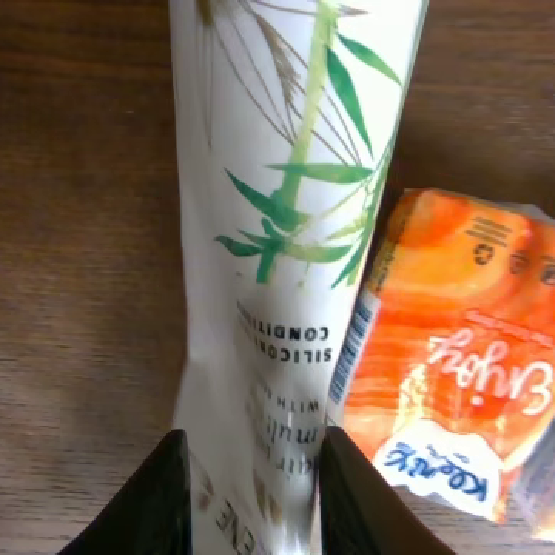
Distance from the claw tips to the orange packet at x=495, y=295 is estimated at 6.0 cm.
